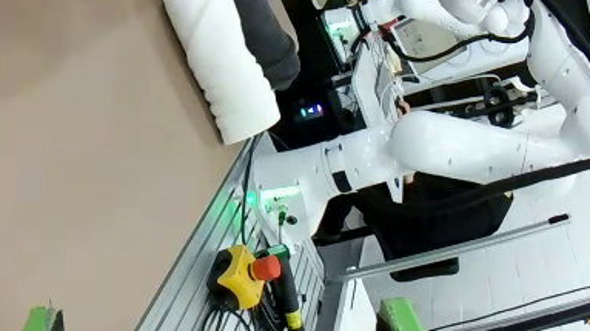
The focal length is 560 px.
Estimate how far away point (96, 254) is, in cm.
45.7
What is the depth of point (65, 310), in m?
0.407
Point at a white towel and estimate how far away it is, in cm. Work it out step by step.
Pixel: (202, 11)
Edge pixels: (191, 69), (245, 46)
Apparent size = sqrt((245 - 191)**2 + (69 - 46)**2) = 59 px
Real size ~ 7.1 cm
Depth = focal length * real size / apparent size = 560 * 7.1 / 59 = 67.4 cm
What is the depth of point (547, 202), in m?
3.256
